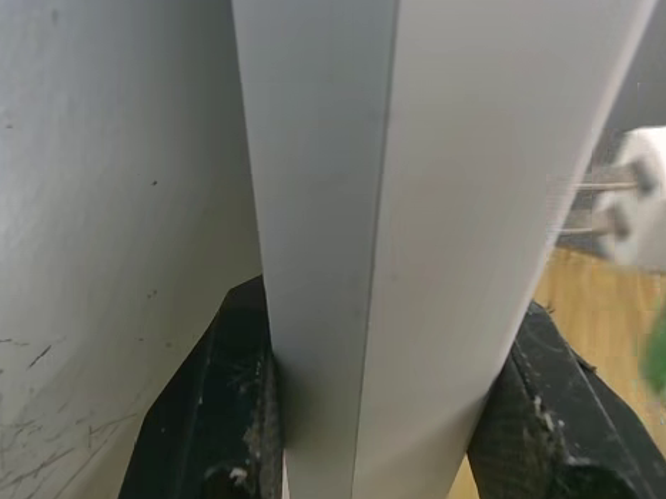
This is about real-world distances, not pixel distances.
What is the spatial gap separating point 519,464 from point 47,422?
2.60 inches

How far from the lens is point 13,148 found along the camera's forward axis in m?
0.06

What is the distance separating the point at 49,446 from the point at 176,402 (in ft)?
0.11

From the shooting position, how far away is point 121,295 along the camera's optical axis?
3.39 inches

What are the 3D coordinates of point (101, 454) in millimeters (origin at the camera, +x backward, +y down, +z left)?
(-95, 35, 40)

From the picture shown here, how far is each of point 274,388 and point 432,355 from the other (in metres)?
0.02

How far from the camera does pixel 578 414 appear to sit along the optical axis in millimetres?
62

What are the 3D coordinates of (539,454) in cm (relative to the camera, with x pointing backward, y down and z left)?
(-6.2, 2.2, -2.2)

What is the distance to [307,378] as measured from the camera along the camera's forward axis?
0.07m

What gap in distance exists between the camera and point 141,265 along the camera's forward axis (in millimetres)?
87

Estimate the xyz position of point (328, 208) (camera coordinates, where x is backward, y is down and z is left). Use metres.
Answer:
(-0.055, -0.004, 0.001)

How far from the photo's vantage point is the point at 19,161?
6.5 centimetres

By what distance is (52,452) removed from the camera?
0.08 meters

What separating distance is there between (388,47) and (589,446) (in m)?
0.04

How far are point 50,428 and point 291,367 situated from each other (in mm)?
41

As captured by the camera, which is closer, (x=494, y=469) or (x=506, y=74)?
(x=506, y=74)

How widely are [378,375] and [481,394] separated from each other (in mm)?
14

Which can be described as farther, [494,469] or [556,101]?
[494,469]

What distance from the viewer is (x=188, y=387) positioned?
6.5 centimetres

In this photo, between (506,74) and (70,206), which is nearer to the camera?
(506,74)

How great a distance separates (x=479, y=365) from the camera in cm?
6.7
